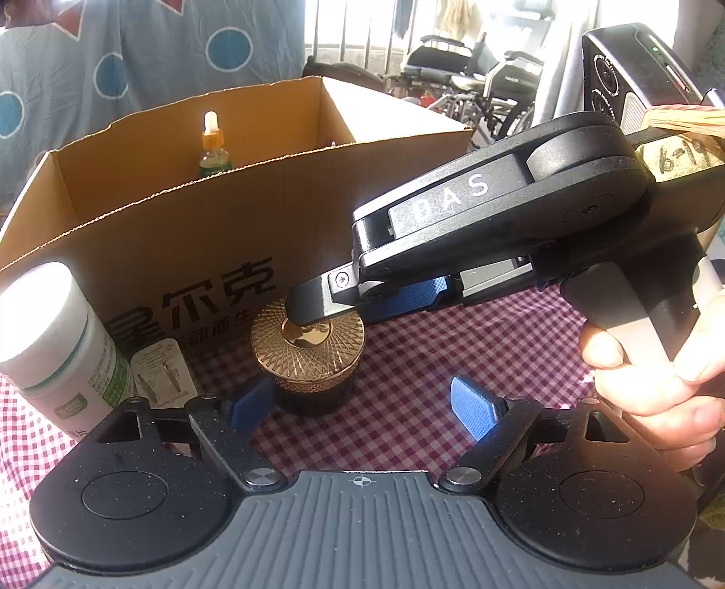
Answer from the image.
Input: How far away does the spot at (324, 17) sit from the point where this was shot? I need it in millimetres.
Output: ~1163 mm
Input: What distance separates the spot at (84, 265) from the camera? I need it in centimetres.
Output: ~10.7 cm
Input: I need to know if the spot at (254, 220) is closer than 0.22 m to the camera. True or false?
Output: True
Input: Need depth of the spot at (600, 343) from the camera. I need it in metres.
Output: ~0.097 m
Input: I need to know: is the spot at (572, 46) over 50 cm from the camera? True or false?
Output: True
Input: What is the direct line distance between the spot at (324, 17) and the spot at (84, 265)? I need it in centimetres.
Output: ~166.2 cm
